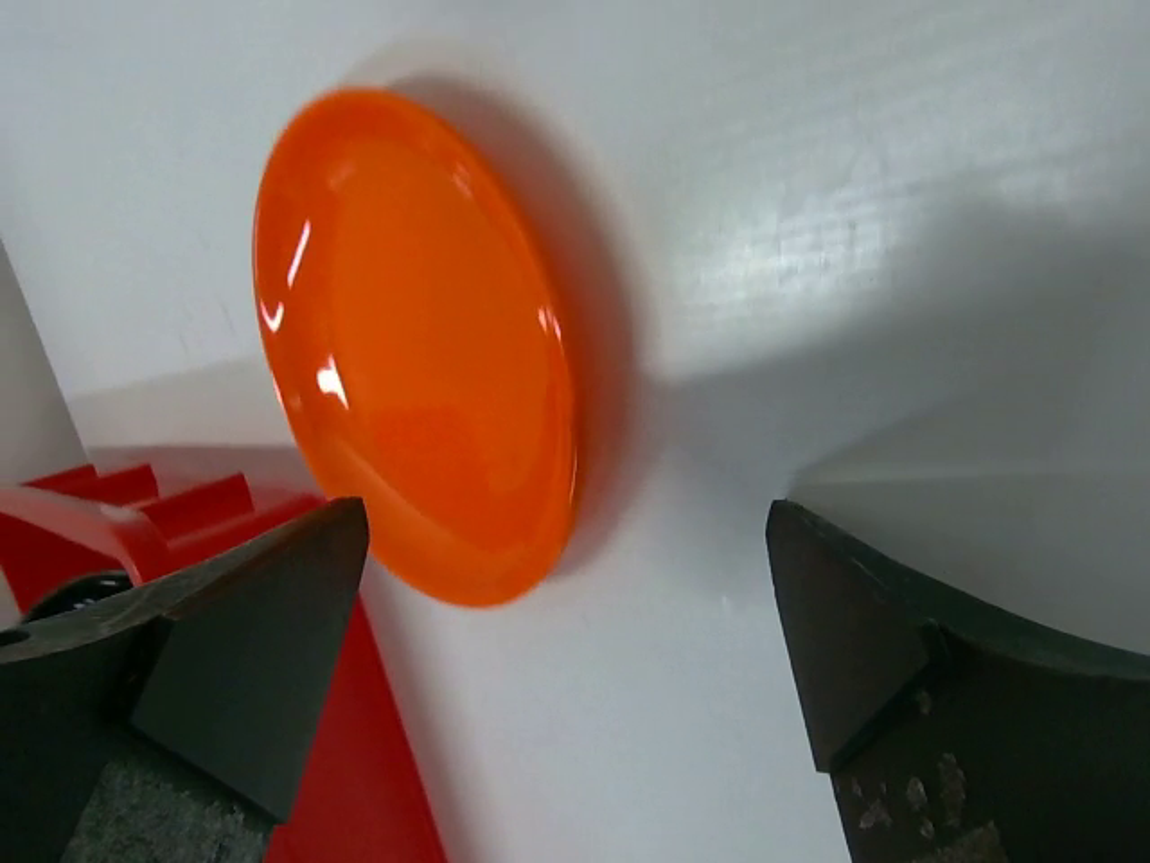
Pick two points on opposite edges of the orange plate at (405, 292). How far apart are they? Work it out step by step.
Physical size: about 14.5 cm
Edges: (367, 91), (461, 602)
Apparent size = sqrt((461 - 367)^2 + (602 - 91)^2) = 520 px
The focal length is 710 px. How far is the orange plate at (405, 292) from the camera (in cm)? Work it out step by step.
Distance = focal length * physical size / apparent size = 710 * 14.5 / 520 = 19.8 cm
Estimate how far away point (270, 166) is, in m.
0.209
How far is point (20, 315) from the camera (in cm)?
59.5
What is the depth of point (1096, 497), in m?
0.111
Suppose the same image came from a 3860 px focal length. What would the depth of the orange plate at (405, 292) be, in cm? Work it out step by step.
Distance = focal length * physical size / apparent size = 3860 * 14.5 / 520 = 107.6 cm
